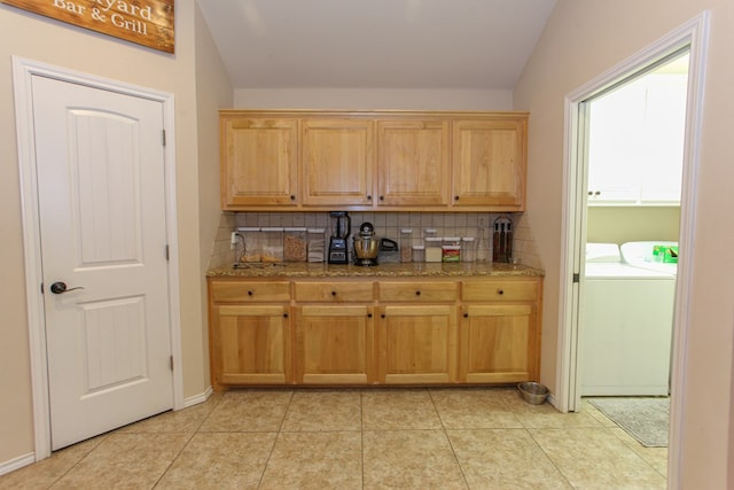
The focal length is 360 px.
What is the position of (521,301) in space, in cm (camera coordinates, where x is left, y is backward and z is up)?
(-112, -263, -41)

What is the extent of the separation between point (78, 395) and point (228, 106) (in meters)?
2.25

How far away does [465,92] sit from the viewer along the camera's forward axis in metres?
3.12

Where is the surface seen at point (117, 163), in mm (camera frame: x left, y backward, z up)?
(1457, -2111, 476)

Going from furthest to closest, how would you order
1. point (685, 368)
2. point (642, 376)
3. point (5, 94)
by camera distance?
point (642, 376) → point (5, 94) → point (685, 368)

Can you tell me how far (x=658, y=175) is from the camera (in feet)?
9.14

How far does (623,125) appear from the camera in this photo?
107 inches

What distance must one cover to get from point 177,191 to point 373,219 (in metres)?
1.57

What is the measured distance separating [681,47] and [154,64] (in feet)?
8.89

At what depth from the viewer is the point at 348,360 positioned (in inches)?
104

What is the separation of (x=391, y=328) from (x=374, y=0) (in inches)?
89.4

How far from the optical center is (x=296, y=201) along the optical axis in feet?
9.37

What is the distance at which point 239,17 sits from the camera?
251cm

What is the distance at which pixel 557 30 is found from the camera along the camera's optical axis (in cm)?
239

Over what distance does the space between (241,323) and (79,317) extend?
0.92 metres

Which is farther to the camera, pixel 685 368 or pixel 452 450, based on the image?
pixel 452 450

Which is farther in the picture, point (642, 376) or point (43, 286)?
point (642, 376)

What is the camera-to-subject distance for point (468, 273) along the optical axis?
8.52ft

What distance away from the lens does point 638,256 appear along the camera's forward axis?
2975 millimetres

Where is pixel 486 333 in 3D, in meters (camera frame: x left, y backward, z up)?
(-0.88, -2.64, -0.65)

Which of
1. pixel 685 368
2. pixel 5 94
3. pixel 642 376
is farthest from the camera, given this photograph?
pixel 642 376

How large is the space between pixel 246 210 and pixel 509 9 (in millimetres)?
2389

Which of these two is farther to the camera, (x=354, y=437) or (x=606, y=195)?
(x=606, y=195)
